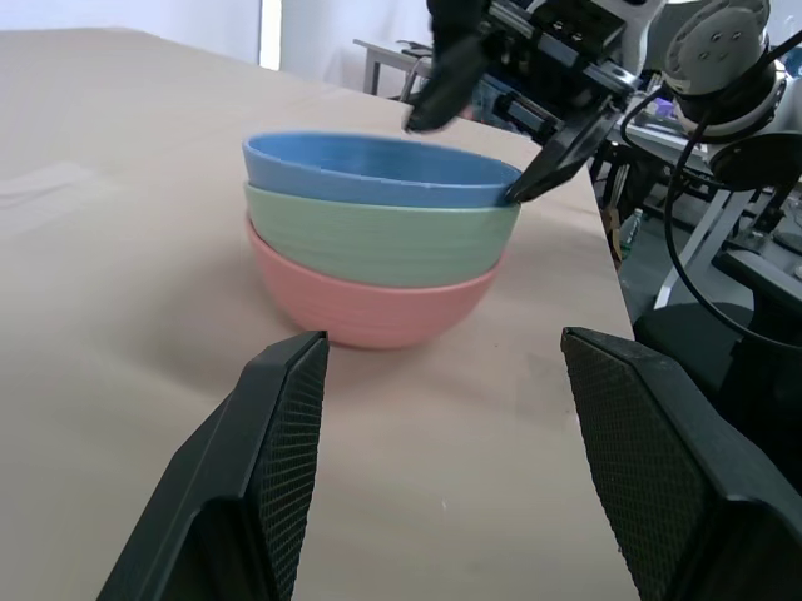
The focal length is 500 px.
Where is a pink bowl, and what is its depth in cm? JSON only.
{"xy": [366, 316], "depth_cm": 21.8}
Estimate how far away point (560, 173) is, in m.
0.208
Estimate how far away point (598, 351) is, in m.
0.087
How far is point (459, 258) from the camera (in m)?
0.213
